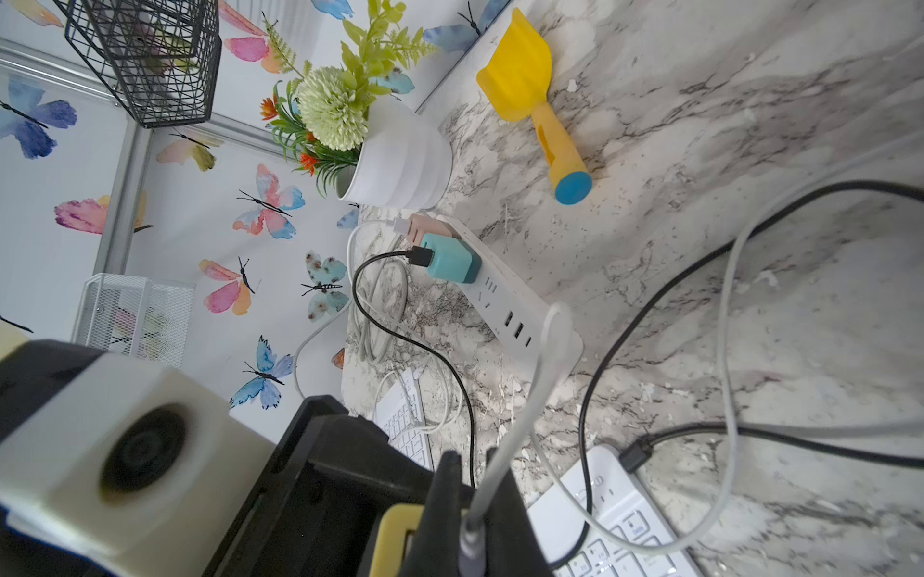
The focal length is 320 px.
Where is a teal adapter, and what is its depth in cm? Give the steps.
Location: (457, 261)
Opposite edges: (446, 279), (454, 237)
Size in the image = √((454 - 446)² + (279 - 237)²) = 43 px
Real size ≈ 3.7 cm
Distance = focal length × real size / size in the image = 320 × 3.7 / 43 = 27.5 cm
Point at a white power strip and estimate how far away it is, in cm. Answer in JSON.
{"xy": [508, 303], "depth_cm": 25.7}
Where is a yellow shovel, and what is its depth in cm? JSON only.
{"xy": [515, 79], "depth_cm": 31.6}
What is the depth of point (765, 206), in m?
0.151
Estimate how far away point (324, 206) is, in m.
0.772
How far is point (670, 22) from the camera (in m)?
0.206
